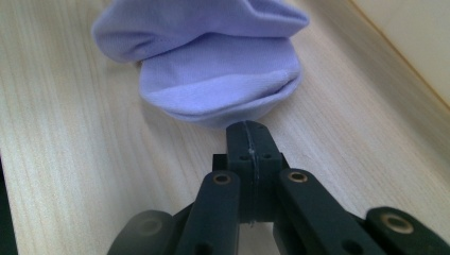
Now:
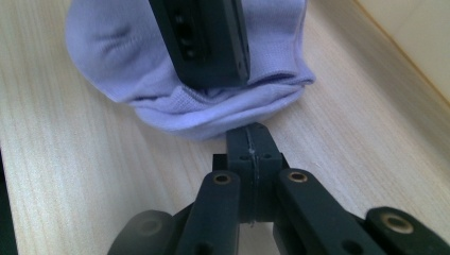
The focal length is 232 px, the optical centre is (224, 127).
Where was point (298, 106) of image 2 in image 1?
[290, 100]
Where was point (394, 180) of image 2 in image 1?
[384, 170]
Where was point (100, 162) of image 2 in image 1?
[96, 157]
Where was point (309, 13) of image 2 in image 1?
[300, 9]
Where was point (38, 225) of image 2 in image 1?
[36, 219]
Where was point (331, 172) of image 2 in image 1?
[323, 164]
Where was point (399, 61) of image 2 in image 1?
[389, 54]
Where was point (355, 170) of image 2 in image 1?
[345, 161]
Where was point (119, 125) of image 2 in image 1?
[115, 121]
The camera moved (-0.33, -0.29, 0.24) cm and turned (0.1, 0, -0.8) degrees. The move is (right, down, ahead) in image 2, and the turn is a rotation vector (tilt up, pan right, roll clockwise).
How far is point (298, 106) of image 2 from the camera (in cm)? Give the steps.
Same point in image 1: (290, 100)
Lens distortion: small
With the camera's turn undone = (290, 100) rotated by (-0.1, 0, 0.8) degrees = (290, 101)
Disparity in x = 290 - 298 = -8 px, too small to triangulate
Depth by eye ≈ 12.2 cm
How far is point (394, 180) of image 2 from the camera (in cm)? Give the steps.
Same point in image 1: (384, 170)
Lens distortion: small
With the camera's turn undone = (384, 170) rotated by (-0.1, 0, 0.8) degrees = (383, 173)
Disparity in x = 383 - 394 = -11 px
Pixels from centre = 383 - 224 = 159 px
Depth = (focal length * move right - pixels from centre * move ahead) / disparity = (232 * (-0.33) - 159 * 0.24) / (-11) = (-76.56 - 38.16) / (-11) = -114.72 / (-11) = 10.4 cm
